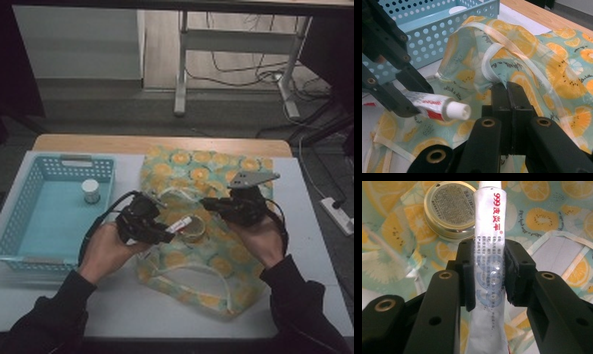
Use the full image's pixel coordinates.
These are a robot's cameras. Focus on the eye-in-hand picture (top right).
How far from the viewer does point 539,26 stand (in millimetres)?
393

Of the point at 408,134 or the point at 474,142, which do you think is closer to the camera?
the point at 474,142

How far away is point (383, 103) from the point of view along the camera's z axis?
153mm

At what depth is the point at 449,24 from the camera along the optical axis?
297 mm

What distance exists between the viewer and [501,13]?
0.444 m

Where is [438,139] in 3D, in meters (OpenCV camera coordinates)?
(-0.052, 0.071, 0.228)

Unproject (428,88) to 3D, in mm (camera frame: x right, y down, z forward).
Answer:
(-50, 2, 174)

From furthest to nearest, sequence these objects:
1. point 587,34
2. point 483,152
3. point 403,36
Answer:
point 587,34, point 403,36, point 483,152

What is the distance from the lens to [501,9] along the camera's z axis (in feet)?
1.505

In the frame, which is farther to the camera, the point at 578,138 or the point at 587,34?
the point at 587,34

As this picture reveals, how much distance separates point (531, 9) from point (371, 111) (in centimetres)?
46.8

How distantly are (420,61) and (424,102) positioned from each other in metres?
0.188

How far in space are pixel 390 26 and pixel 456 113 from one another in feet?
0.368

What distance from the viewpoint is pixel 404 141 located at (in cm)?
22.6

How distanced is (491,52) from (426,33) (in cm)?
17.9

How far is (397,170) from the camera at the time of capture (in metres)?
0.208

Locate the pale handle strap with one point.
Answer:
[508,41]

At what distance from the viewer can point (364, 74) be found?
0.456 ft
